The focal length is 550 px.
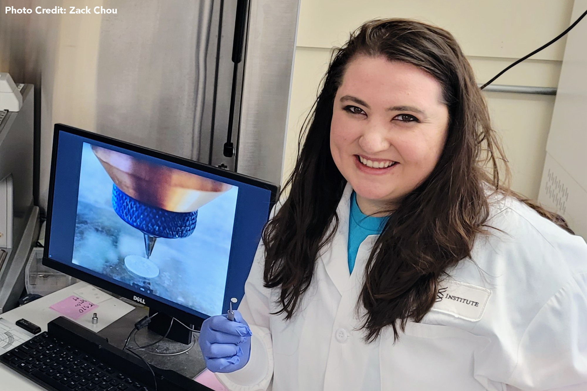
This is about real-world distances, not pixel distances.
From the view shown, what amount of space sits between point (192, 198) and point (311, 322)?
1.20 feet

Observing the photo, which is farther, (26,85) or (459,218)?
(26,85)

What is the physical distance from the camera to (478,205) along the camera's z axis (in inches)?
33.3

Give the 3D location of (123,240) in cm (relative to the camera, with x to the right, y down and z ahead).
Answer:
(-38, 10, 122)

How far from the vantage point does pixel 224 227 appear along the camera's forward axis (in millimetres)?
1106

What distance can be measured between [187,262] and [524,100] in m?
1.18

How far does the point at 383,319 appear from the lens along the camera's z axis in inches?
33.9

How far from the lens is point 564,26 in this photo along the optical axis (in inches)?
64.3

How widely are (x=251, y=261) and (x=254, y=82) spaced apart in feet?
1.86

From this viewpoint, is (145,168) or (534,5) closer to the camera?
(145,168)

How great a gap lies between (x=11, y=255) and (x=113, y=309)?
0.99ft

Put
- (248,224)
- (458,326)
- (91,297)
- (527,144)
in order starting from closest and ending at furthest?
(458,326)
(248,224)
(91,297)
(527,144)

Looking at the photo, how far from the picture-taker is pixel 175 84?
1.55 m

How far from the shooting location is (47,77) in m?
1.59

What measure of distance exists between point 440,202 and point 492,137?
0.45ft

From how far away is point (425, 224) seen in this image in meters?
0.85

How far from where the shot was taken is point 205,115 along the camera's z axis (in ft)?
5.12

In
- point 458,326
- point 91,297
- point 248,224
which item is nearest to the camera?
point 458,326

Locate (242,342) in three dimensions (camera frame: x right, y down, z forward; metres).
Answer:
(-0.09, 0.27, 0.99)

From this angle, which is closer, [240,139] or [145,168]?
[145,168]

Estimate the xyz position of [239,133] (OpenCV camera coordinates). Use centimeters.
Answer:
(-15, -17, 152)

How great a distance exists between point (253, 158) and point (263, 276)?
22.1 inches

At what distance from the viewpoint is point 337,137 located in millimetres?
862
